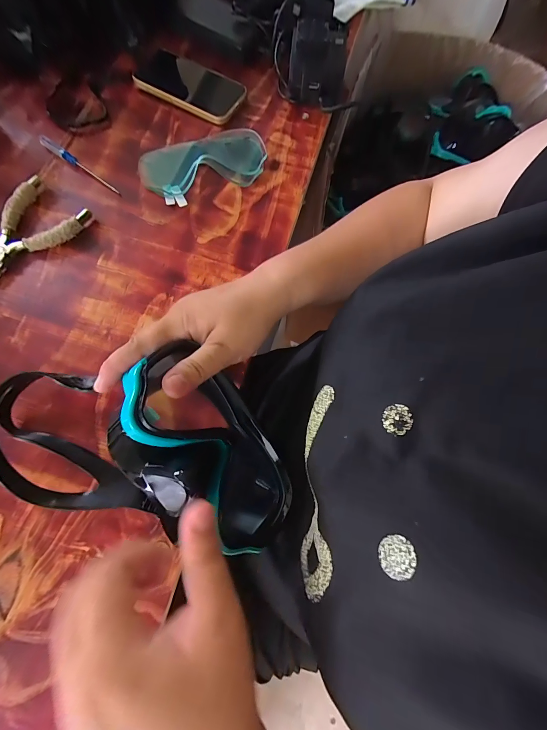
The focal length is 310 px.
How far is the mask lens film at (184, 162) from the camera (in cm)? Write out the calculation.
Opposite edges: (144, 186), (265, 148)
True span ≈ 16.2 cm
Span in the image = √((265 − 144)² + (186 − 148)²) = 127 px
Depth = focal length × true span ÷ span in the image = 310 × 16.2 ÷ 127 = 39.5 cm
